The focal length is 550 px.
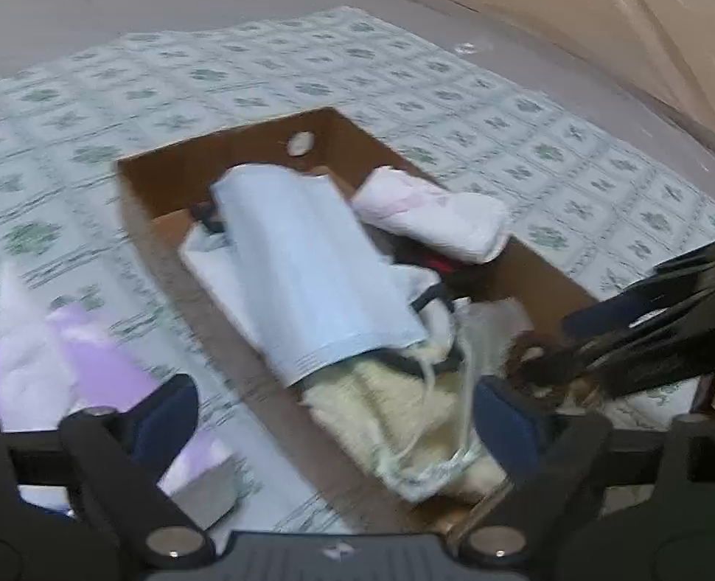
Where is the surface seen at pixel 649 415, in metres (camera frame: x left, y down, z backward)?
(-0.227, 0.100, -0.380)

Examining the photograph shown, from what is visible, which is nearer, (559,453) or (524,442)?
(559,453)

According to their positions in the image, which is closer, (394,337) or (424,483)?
(424,483)

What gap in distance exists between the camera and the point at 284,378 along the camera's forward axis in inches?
10.31

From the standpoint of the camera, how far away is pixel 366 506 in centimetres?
25.0

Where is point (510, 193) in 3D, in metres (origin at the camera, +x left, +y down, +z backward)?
(-0.168, -0.105, -0.584)

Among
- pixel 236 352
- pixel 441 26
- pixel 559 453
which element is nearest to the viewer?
pixel 559 453

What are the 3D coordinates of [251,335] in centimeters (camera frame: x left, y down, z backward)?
(5.9, 2.6, -30.5)

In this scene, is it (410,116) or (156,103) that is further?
(410,116)

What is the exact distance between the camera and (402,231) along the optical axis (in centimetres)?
39.3

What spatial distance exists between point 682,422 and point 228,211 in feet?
1.03

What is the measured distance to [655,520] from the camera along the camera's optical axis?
2.42 inches

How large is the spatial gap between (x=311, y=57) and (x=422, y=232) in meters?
0.49

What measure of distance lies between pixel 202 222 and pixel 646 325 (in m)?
0.28

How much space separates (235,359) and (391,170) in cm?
20.7

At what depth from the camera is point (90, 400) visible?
22.1 cm

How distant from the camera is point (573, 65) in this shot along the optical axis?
40.69 inches

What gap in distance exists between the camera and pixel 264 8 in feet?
2.98

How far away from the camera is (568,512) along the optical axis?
0.07 metres

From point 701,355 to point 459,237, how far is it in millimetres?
200

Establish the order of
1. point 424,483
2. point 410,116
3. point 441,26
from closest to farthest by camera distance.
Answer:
point 424,483, point 410,116, point 441,26

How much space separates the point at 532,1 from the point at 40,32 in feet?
3.35

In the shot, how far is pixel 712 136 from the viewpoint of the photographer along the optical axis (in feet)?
3.07
